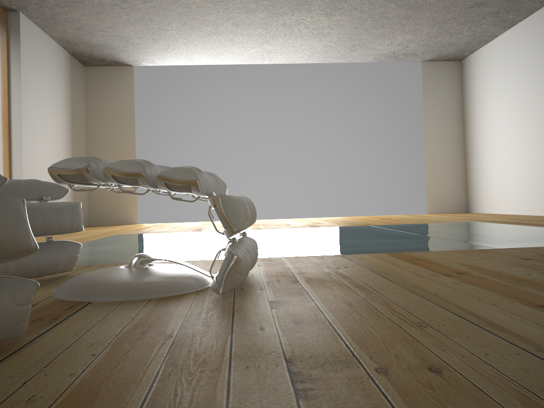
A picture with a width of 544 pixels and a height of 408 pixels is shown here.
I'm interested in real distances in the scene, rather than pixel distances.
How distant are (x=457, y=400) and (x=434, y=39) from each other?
6.64 m

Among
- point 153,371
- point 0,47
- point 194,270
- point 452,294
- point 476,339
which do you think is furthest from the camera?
point 0,47

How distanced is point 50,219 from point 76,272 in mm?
350

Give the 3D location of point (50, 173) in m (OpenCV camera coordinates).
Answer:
(-0.65, -0.05, 1.39)

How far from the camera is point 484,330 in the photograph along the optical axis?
0.96 m

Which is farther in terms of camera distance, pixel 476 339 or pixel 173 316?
pixel 173 316

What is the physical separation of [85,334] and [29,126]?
4.98 metres

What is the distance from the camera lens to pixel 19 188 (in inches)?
69.7

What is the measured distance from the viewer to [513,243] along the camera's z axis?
263cm

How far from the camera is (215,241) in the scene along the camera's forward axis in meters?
3.37

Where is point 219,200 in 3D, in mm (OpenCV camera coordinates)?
(-149, 30, 1343)

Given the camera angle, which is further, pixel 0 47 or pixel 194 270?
pixel 0 47

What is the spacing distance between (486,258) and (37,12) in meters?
5.25

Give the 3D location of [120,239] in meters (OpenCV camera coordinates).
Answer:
(-1.28, 0.42, 3.97)

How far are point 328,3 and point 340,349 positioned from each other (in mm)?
4972

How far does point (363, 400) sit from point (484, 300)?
72 cm

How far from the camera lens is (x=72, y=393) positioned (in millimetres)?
698

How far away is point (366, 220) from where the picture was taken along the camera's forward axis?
5891 millimetres

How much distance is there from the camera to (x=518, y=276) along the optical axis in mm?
1562

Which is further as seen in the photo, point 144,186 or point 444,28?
point 444,28

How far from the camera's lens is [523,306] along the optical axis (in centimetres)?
114

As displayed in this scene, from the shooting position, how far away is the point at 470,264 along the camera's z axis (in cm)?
186

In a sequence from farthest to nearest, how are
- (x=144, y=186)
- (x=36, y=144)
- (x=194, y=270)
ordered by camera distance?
(x=36, y=144) → (x=194, y=270) → (x=144, y=186)
